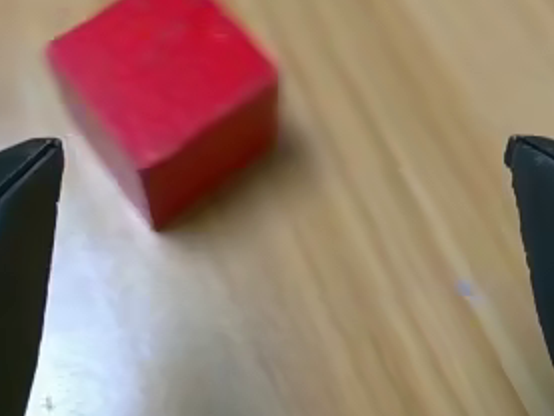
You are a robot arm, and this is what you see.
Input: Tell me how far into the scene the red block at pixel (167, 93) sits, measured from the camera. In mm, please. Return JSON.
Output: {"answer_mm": 166}
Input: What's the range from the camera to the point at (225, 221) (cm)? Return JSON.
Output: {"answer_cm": 19.8}
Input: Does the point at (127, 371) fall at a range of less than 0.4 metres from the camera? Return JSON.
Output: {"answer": true}
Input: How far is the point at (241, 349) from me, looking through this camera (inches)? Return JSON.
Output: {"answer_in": 7.4}
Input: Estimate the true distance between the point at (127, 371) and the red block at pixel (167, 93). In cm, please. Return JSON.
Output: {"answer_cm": 6.5}
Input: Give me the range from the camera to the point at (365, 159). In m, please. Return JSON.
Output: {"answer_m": 0.207}
